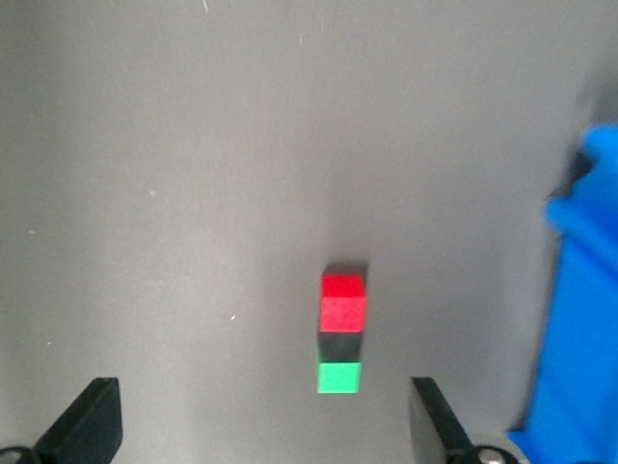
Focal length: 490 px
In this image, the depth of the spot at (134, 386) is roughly 46.1 cm.
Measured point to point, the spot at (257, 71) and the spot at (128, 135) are 10.8 cm apart.
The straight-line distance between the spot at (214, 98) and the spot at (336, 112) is 9.1 cm.
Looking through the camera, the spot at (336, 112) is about 36.8 cm away.
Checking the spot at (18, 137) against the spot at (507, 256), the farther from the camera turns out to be the spot at (507, 256).
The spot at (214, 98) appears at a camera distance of 35.5 cm.
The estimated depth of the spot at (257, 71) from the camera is 35.0 cm.
